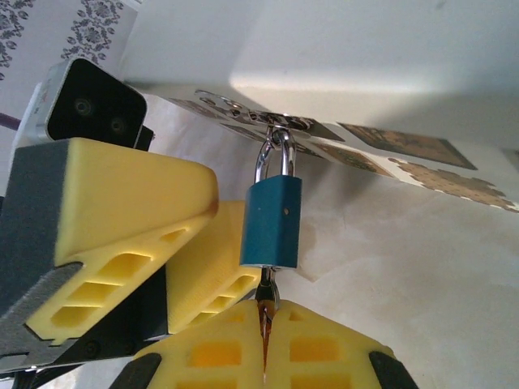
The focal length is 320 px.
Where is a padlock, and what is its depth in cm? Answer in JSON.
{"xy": [272, 203], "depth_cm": 8.5}
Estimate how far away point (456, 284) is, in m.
0.097
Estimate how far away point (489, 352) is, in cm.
8.6
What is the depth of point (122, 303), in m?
0.133
